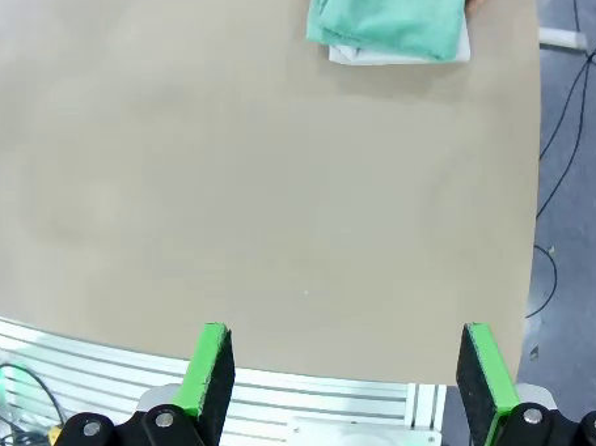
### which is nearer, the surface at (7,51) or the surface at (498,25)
surface at (498,25)

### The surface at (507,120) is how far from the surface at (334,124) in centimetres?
21.4

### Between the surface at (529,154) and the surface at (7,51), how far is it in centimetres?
80.0

